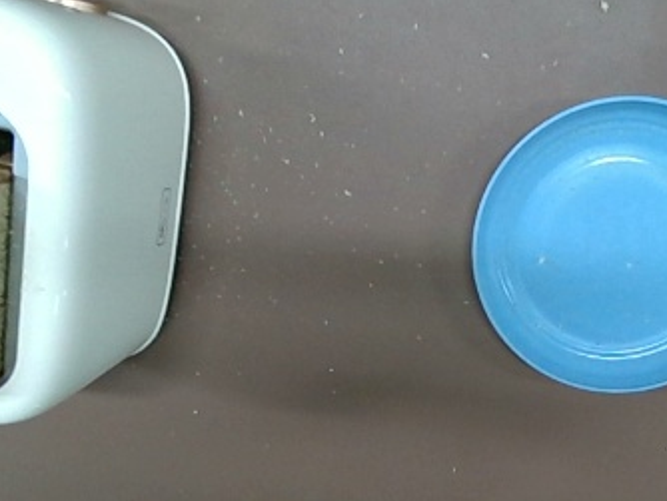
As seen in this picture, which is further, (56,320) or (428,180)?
(428,180)

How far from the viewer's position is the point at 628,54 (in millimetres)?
493

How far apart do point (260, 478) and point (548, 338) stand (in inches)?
9.56

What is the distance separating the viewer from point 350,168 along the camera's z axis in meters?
0.54

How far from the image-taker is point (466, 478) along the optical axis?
562mm

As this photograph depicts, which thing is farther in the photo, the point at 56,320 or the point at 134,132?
the point at 134,132

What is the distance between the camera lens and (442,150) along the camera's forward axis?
0.52 metres

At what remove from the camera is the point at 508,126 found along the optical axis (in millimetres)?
514

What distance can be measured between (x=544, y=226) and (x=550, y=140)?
57 millimetres

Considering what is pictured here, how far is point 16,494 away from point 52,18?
388 mm

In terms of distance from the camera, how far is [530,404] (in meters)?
0.55

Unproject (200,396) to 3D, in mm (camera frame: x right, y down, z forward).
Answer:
(-97, 109, 584)

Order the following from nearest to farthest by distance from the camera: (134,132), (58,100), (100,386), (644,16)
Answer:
1. (58,100)
2. (134,132)
3. (644,16)
4. (100,386)

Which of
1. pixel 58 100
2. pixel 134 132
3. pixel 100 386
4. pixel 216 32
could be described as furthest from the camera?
pixel 100 386

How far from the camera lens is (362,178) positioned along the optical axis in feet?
1.76

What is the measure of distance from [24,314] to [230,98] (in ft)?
0.67

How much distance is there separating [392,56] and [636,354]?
0.856 feet

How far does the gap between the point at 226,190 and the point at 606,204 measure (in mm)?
259

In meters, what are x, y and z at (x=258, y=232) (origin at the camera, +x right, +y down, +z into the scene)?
(-0.050, -0.012, 0.555)

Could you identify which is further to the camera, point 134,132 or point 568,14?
point 568,14

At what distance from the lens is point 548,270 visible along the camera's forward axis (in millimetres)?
517

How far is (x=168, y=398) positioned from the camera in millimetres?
588

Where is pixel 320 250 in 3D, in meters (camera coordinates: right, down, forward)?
(-0.008, 0.001, 0.549)
